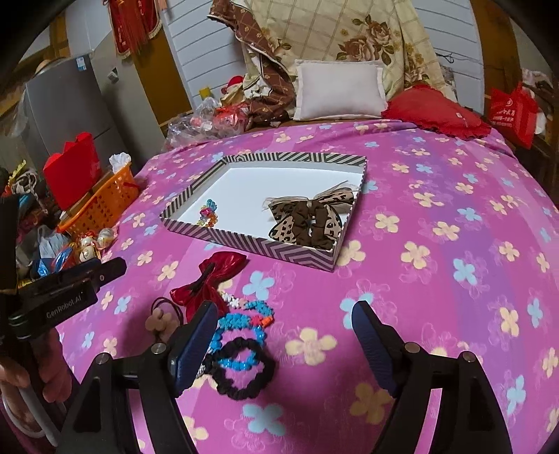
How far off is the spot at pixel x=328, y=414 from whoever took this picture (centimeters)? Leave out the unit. 13.9
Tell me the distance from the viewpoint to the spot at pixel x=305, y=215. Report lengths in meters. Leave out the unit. 0.268
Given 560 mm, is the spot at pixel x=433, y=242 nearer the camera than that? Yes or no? yes
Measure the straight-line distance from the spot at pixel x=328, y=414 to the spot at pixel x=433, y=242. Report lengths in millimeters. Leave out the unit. 232
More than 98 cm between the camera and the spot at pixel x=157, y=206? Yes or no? no
